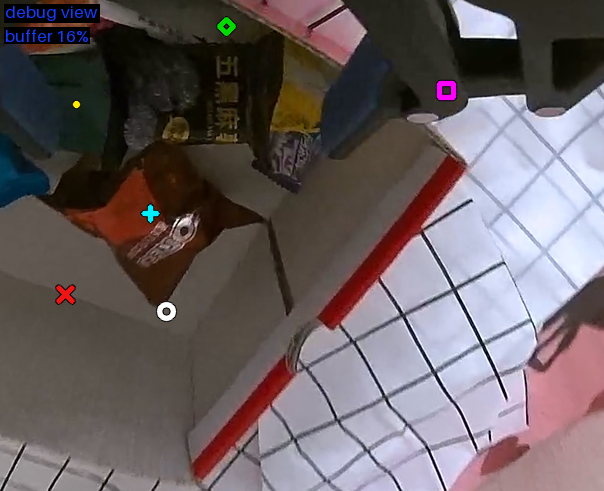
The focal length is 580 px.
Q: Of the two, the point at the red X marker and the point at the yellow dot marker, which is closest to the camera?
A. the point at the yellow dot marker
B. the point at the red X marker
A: A
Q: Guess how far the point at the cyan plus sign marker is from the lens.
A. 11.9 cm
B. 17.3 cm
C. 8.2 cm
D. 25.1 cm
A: D
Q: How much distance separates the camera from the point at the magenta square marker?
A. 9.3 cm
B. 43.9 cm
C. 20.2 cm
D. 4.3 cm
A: A
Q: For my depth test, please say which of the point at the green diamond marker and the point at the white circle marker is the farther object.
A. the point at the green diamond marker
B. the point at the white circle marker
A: B
